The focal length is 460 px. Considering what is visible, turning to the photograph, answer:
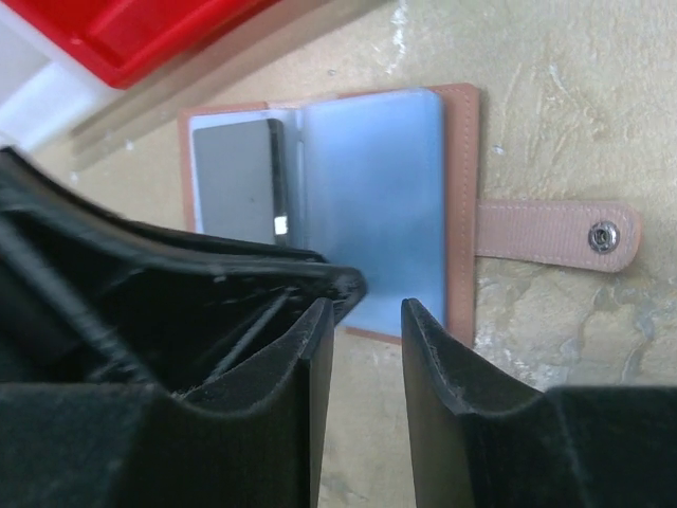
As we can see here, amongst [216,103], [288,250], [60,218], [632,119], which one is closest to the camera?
[60,218]

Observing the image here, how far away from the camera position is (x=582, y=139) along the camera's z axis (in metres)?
0.14

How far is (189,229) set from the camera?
0.879 feet

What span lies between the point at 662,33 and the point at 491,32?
0.05 meters

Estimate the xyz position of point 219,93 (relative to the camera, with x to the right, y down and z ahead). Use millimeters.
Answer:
(-59, -80, 236)

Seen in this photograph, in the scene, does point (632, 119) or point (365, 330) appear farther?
point (365, 330)

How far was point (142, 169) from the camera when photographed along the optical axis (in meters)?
0.28

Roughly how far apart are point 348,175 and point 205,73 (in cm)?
10.3

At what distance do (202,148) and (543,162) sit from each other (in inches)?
6.56

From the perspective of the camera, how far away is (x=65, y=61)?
223 mm

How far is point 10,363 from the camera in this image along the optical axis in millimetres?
109

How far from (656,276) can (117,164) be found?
0.29 meters

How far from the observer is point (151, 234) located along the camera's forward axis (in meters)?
0.16

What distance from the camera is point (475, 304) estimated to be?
0.18 metres

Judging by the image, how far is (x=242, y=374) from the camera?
0.09 meters

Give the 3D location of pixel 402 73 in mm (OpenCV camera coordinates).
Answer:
(25, -70, 178)

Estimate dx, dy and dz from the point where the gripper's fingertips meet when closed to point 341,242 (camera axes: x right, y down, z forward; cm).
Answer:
(-0.8, -2.3, 5.3)

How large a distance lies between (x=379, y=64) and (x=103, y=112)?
7.82 inches

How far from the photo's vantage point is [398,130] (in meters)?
0.18

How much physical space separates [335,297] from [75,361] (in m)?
0.08

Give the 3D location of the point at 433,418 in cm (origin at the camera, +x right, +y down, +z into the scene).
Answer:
(1.5, 2.6, 7.1)

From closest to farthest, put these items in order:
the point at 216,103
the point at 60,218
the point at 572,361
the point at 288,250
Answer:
the point at 60,218 → the point at 572,361 → the point at 288,250 → the point at 216,103

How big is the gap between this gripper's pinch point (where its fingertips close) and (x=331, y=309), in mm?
18

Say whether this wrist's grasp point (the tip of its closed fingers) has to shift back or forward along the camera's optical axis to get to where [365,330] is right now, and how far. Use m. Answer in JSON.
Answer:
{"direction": "forward", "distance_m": 0.059}

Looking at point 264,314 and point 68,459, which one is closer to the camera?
point 68,459

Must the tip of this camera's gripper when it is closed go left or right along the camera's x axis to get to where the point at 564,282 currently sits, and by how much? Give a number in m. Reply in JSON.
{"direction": "right", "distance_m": 0.070}

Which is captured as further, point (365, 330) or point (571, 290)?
point (365, 330)
